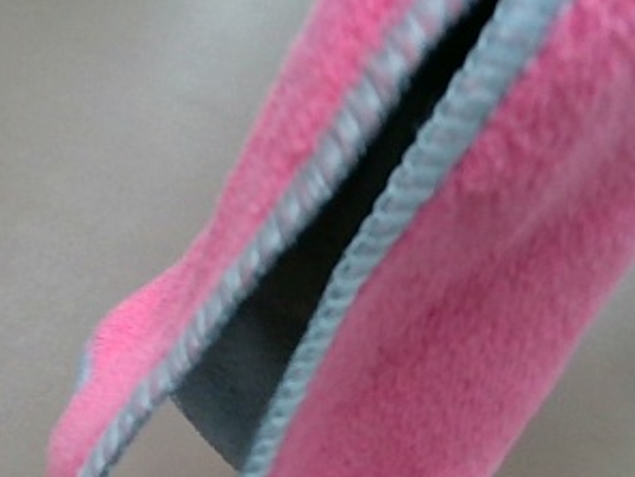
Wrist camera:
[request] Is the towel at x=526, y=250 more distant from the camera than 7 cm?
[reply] yes
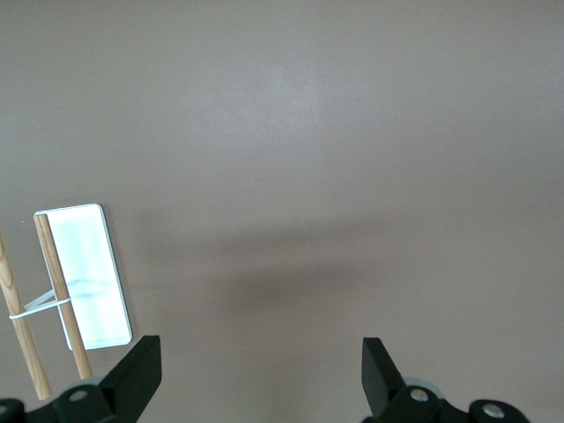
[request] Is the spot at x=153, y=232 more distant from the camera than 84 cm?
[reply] no
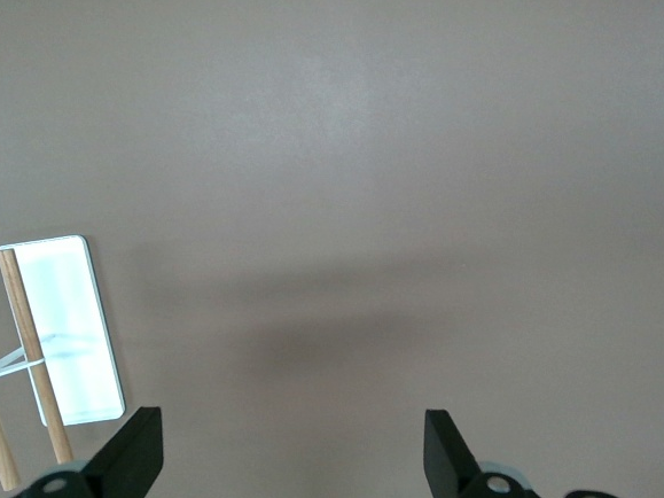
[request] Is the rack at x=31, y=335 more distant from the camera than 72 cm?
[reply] no
